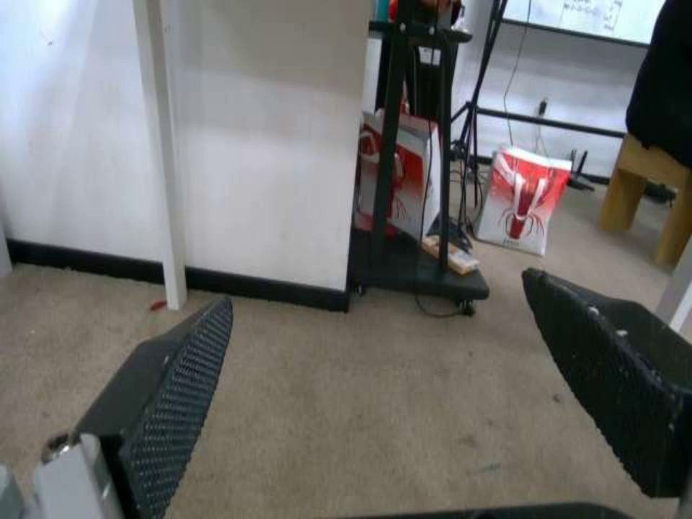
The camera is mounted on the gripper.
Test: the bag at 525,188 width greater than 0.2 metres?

yes

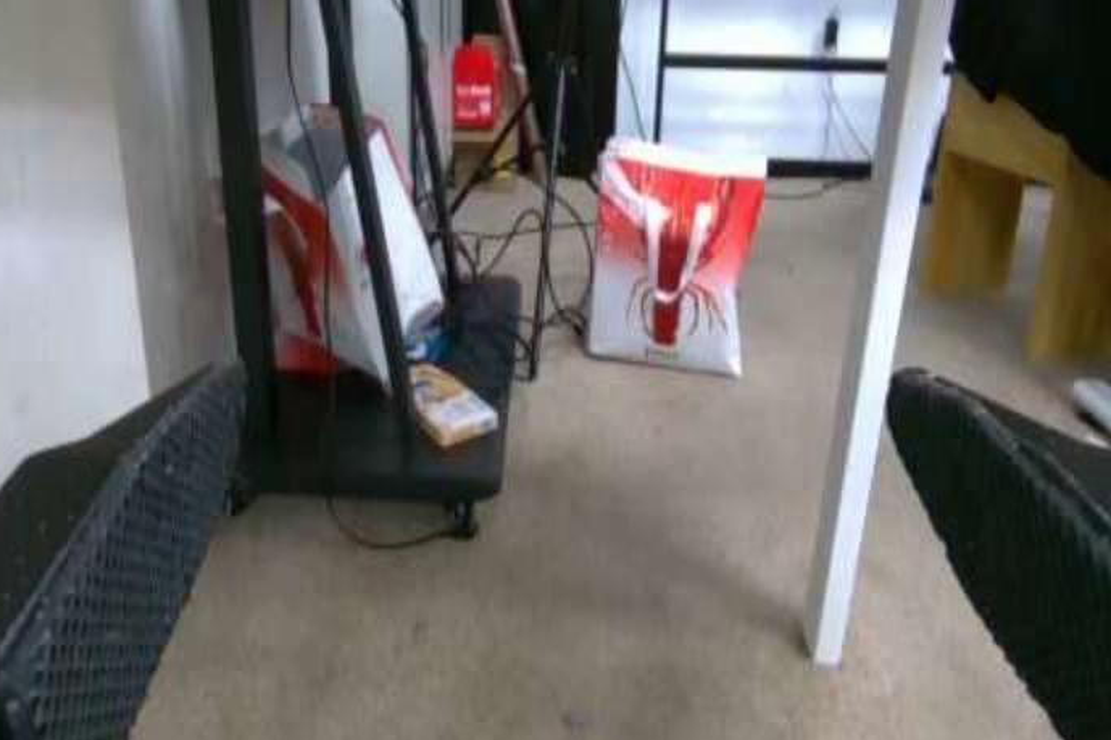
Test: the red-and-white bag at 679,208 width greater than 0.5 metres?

no

